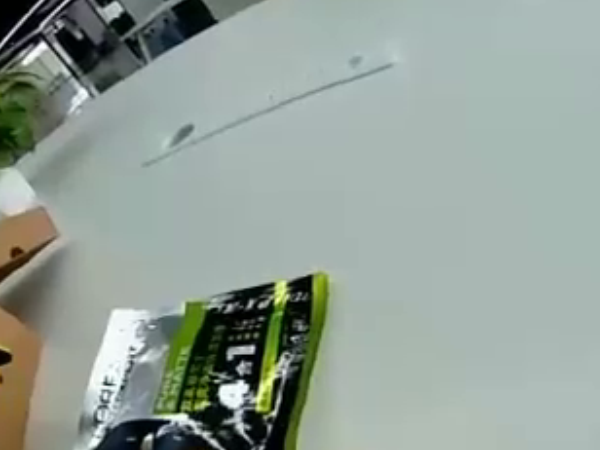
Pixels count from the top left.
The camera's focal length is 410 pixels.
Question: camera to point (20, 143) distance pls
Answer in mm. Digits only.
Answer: 615

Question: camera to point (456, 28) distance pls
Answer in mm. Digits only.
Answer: 354

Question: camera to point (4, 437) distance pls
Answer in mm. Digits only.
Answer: 215

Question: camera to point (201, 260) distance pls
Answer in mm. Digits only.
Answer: 278

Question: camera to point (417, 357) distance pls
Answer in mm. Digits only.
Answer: 162

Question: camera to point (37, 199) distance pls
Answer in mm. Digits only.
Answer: 651

